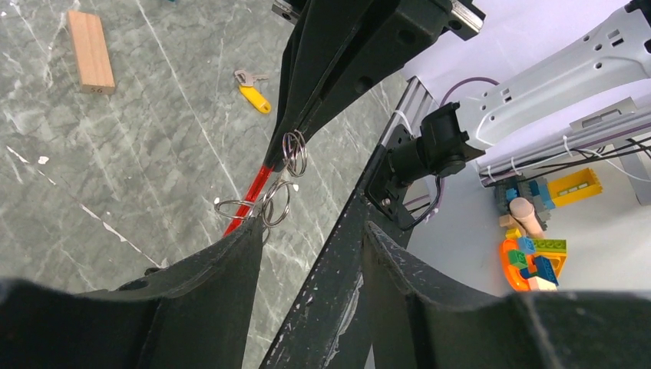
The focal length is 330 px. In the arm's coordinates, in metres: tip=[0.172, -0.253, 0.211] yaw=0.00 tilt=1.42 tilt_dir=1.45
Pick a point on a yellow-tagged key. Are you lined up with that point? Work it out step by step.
Yellow-tagged key: at (254, 96)
Going straight down, the gripper lands at: (172, 290)
Gap right in the image ≈ 0.042 m
Gap up in the image ≈ 0.240 m
Image right, in the arm's axes = (cos(yaw), sin(yaw)) = (cos(0.00), sin(0.00)) = (1.000, 0.000)
Image up, in the arm's axes = (-sin(yaw), cos(yaw)) = (0.000, 1.000)
Move = gap right · image right + gap up · image up = 0.042 · (1.000, 0.000) + 0.240 · (0.000, 1.000) = (0.042, 0.240) m
Target = tip + move = (0.172, -0.253) + (0.042, 0.240) = (0.214, -0.013) m
Length of the move = √(0.042² + 0.240²) = 0.244 m
Lined up (within 0.02 m)? 0.244 ≥ 0.02, so no
